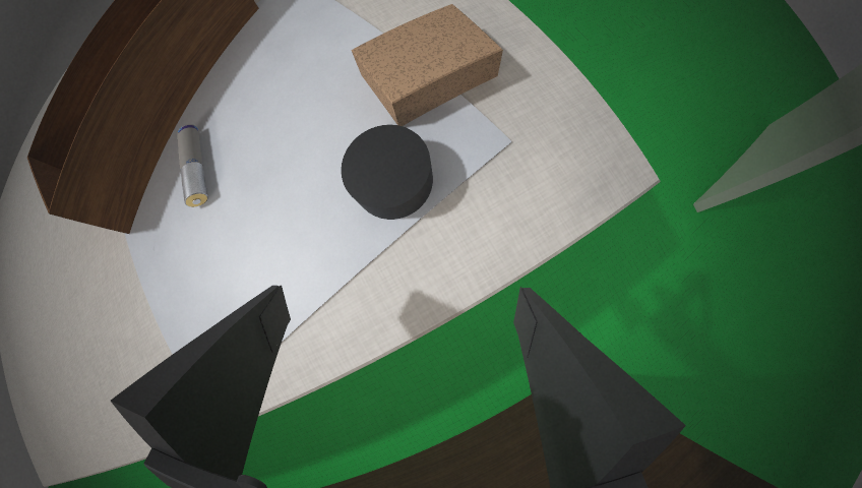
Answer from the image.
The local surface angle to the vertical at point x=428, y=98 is 0 degrees.
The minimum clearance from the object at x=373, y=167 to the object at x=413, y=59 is 0.011 m.
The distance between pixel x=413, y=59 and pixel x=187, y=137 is 0.173 m.
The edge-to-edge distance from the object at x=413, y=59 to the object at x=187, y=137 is 0.131 m.
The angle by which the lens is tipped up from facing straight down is 9 degrees.
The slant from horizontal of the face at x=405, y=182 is 0 degrees.
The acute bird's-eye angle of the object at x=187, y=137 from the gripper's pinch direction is 64 degrees.
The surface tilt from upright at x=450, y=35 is 90 degrees.
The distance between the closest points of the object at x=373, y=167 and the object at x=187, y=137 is 0.109 m.
